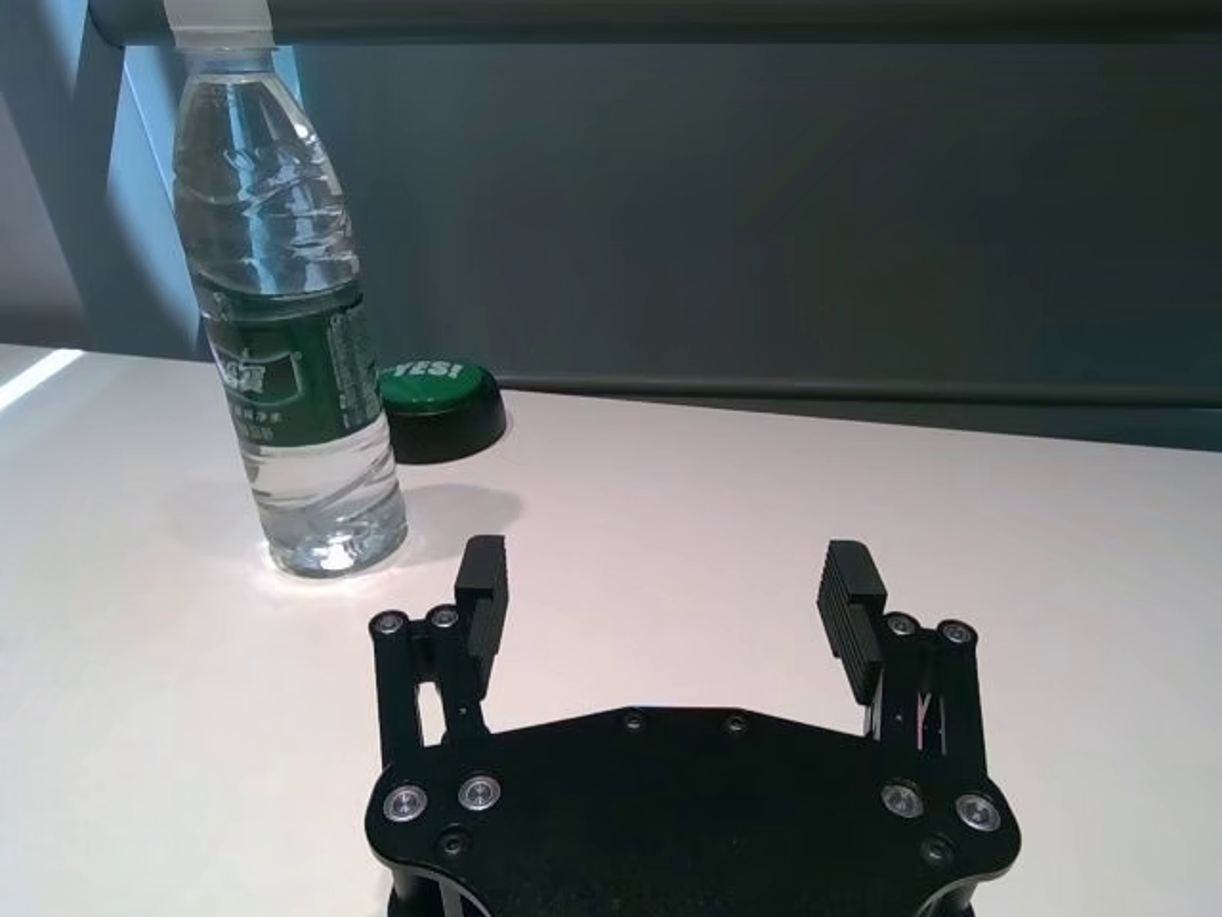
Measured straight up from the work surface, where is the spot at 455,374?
36 mm.
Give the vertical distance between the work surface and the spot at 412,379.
36 mm.
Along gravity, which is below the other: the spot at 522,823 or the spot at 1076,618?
The spot at 1076,618.
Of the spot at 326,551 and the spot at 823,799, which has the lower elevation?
The spot at 326,551.
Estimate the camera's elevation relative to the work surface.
210 mm.
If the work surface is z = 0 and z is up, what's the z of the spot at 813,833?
122 mm.
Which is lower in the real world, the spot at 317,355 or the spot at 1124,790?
The spot at 1124,790.
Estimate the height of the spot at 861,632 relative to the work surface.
107 mm.
